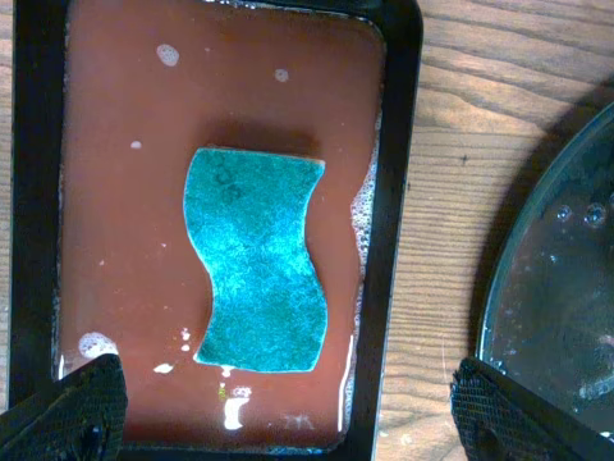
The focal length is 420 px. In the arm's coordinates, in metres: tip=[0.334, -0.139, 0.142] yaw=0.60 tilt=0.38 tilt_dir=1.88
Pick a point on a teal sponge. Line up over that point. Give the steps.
Teal sponge: at (259, 261)
Where the gripper would land: (260, 276)
Gap right in the picture ~ -0.001 m
Gap up in the picture ~ 0.008 m
Picture right, in the arm's axes = (cos(yaw), sin(yaw)) = (cos(0.60), sin(0.60)) = (0.825, 0.565)
Picture up, in the arm's axes = (-sin(yaw), cos(yaw)) = (-0.565, 0.825)
Move = gap right * picture right + gap up * picture up = -0.001 * (0.825, 0.565) + 0.008 * (-0.565, 0.825) = (-0.005, 0.006) m
Target = tip + move = (0.334, -0.139) + (-0.005, 0.006) = (0.329, -0.133) m
Length of the move = sqrt((-0.005)**2 + 0.006**2) = 0.008 m
Lined up to begin with (within 0.02 m)? 0.008 < 0.02, so yes
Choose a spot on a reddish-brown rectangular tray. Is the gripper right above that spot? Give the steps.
Reddish-brown rectangular tray: at (120, 192)
Where the gripper would land: (260, 276)
Gap right in the picture ~ -0.076 m
Gap up in the picture ~ 0.043 m
Picture right, in the arm's axes = (cos(yaw), sin(yaw)) = (cos(0.60), sin(0.60)) = (0.825, 0.565)
Picture up, in the arm's axes = (-sin(yaw), cos(yaw)) = (-0.565, 0.825)
Move = gap right * picture right + gap up * picture up = -0.076 * (0.825, 0.565) + 0.043 * (-0.565, 0.825) = (-0.087, -0.007) m
Target = tip + move = (0.334, -0.139) + (-0.087, -0.007) = (0.247, -0.146) m
Length of the move = sqrt((-0.087)**2 + (-0.007)**2) = 0.087 m
Lined up (within 0.02 m)? 0.087 >= 0.02, so no
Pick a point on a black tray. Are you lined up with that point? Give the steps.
Black tray: at (131, 243)
Where the gripper would land: (260, 276)
Gap right in the picture ~ -0.072 m
Gap up in the picture ~ 0.014 m
Picture right, in the arm's axes = (cos(yaw), sin(yaw)) = (cos(0.60), sin(0.60)) = (0.825, 0.565)
Picture up, in the arm's axes = (-sin(yaw), cos(yaw)) = (-0.565, 0.825)
Move = gap right * picture right + gap up * picture up = -0.072 * (0.825, 0.565) + 0.014 * (-0.565, 0.825) = (-0.067, -0.029) m
Target = tip + move = (0.334, -0.139) + (-0.067, -0.029) = (0.267, -0.168) m
Length of the move = sqrt((-0.067)**2 + (-0.029)**2) = 0.073 m
Lined up (within 0.02 m)? 0.073 >= 0.02, so no
